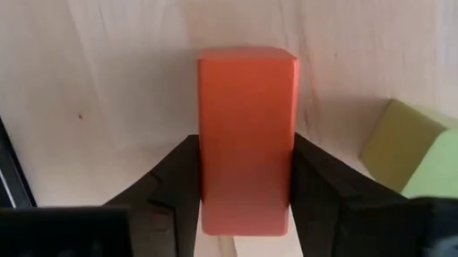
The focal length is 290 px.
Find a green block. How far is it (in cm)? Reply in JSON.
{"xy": [423, 162], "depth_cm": 8.6}
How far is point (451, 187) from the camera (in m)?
0.087
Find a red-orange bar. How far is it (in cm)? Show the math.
Pixel: (246, 136)
Edges: (200, 141), (293, 141)
Size in the image = 293 - 200 = 93 px
True size: about 2.8 cm
Distance = focal length * true size / size in the image = 290 * 2.8 / 93 = 8.7 cm
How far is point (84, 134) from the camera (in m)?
0.133
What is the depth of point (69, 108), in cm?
13.1
